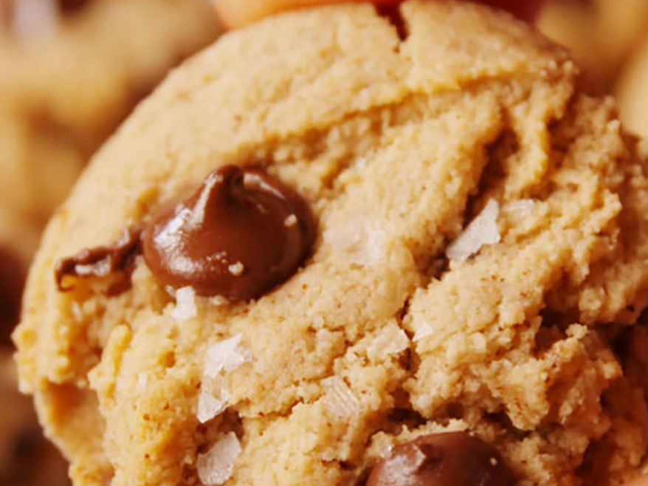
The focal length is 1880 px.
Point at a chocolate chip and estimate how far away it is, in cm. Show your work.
Pixel: (229, 235)
Edge pixels: (145, 257), (310, 216)
Apparent size = √((310 - 145)² + (257 - 216)²) = 170 px
True size ≈ 1.5 cm
Depth = focal length × true size / apparent size = 1880 × 1.5 / 170 = 16.6 cm
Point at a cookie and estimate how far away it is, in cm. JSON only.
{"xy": [363, 317], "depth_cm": 16.6}
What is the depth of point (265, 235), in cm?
16.7
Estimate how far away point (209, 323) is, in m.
0.17
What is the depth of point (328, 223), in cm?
17.1
